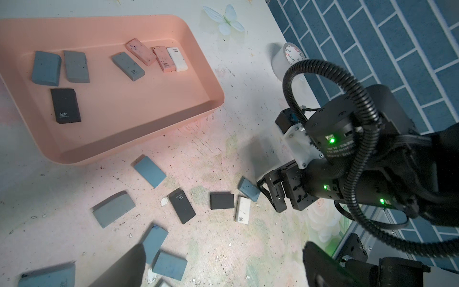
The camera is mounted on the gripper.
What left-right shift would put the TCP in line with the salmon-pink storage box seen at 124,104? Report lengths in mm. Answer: Left 164 millimeters
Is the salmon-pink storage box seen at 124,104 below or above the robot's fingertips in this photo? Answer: Above
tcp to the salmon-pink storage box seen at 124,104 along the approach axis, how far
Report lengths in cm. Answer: 20.8 centimeters
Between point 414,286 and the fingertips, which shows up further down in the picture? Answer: Point 414,286
